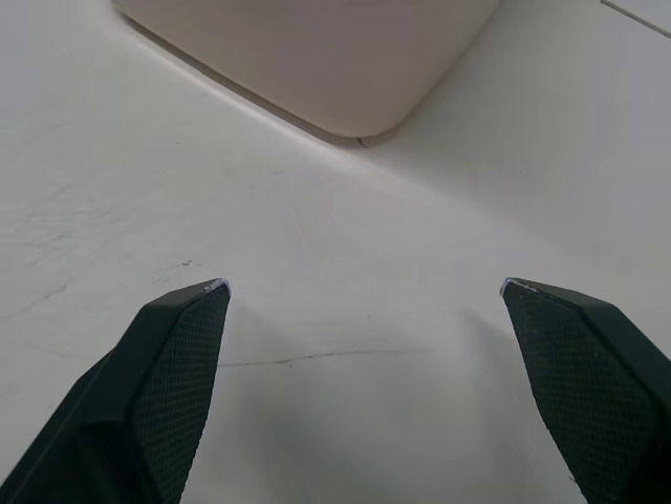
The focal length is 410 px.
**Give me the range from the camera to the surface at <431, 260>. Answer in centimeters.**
13.6

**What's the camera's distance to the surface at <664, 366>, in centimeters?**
6.1

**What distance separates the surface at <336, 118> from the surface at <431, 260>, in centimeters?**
6.2

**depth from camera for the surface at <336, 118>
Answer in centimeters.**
15.0

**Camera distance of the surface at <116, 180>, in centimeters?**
13.5

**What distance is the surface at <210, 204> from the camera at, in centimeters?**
13.6

